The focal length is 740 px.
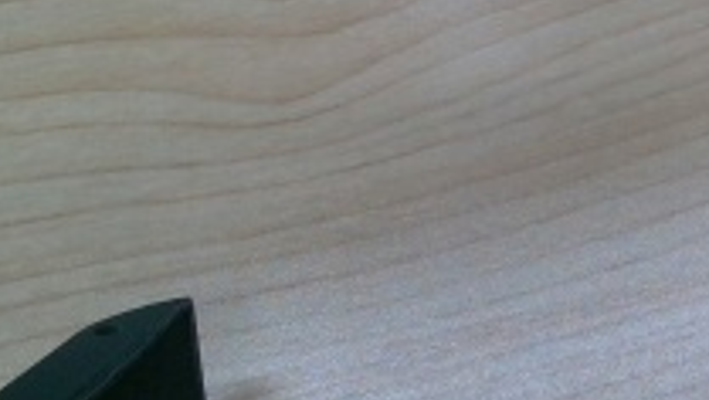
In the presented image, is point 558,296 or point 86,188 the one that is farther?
point 86,188

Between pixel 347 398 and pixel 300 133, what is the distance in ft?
0.15

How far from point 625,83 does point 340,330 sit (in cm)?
6.4

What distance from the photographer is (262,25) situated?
0.466 ft

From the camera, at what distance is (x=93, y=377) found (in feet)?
0.24

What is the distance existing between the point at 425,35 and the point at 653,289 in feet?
0.20

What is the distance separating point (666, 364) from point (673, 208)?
26mm

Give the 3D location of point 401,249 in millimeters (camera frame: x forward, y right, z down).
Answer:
(112, 7, 7)

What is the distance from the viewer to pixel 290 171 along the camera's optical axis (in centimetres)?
12.3

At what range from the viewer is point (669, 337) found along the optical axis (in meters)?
0.10

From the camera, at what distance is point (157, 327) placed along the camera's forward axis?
0.265 ft

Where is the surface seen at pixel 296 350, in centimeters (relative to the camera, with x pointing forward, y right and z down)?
(10.6, -0.8, 2.2)

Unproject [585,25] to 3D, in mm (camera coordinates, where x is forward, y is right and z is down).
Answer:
(131, 41, -31)

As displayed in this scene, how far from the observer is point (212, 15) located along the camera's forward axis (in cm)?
14.5

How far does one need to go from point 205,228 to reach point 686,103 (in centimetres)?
8.1

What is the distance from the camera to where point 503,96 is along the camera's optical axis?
0.410ft

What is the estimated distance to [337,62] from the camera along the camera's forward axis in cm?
13.5

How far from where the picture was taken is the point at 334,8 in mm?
142

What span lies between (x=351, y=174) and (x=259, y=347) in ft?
0.10

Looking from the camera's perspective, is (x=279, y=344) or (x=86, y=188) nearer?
(x=279, y=344)

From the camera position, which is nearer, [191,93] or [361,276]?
[361,276]
